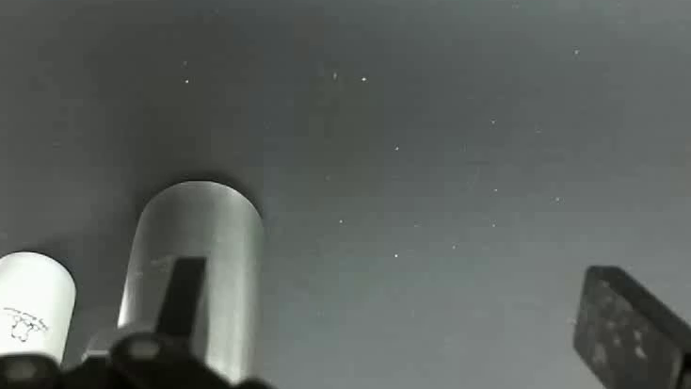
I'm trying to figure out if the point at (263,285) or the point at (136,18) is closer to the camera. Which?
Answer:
The point at (136,18)
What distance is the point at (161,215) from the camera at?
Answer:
Around 47.7 cm
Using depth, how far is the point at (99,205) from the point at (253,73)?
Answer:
Around 15.5 cm
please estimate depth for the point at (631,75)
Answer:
Around 50.7 cm
